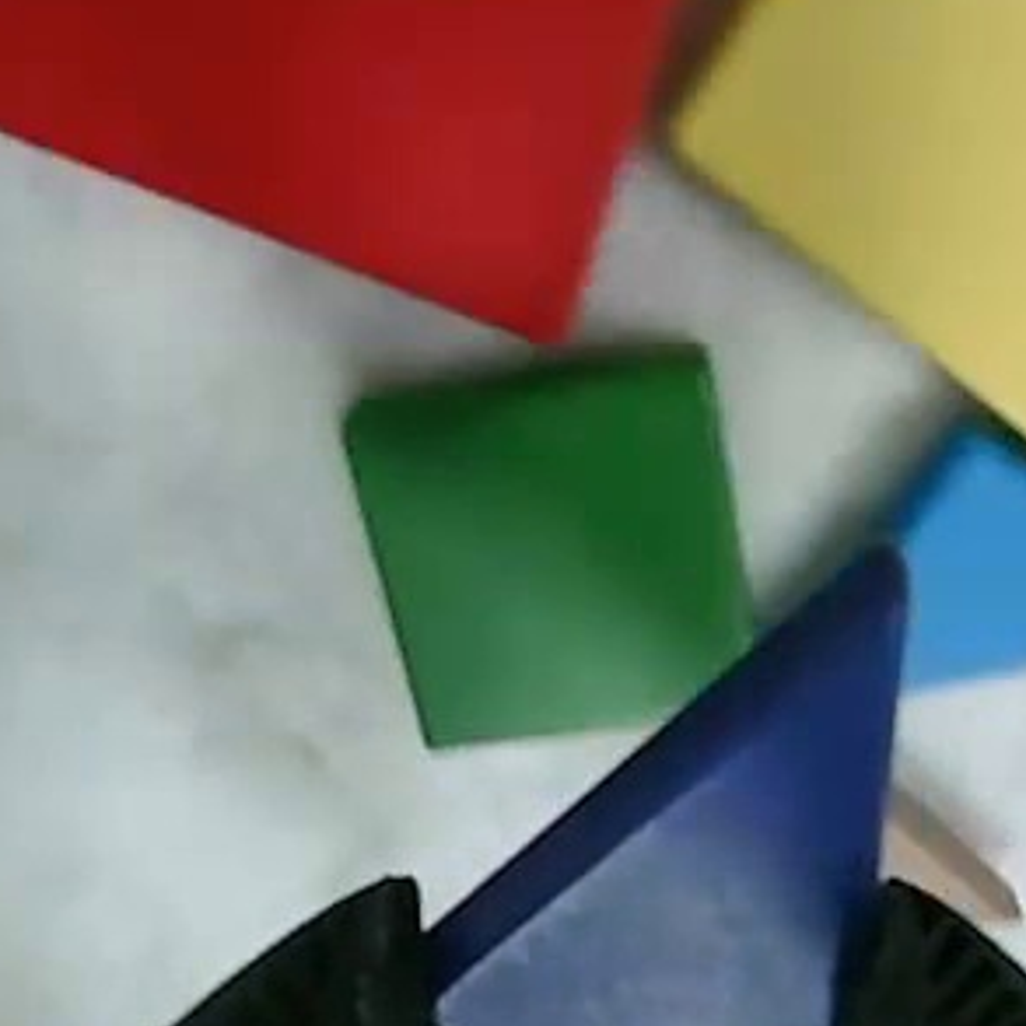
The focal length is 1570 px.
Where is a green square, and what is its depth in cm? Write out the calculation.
Location: (551, 505)
Endpoints: (523, 372), (582, 728)
Size in pixels = √((582 − 523)² + (728 − 372)²) = 361 px
Real size ≈ 3.5 cm
Depth = focal length × real size / size in pixels = 1570 × 3.5 / 361 = 15.2 cm
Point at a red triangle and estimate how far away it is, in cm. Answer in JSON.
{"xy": [393, 85], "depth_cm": 13.1}
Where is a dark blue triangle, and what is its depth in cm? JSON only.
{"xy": [642, 971], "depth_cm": 12.4}
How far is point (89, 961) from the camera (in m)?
0.185
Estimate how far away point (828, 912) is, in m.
0.125
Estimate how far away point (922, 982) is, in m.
0.117
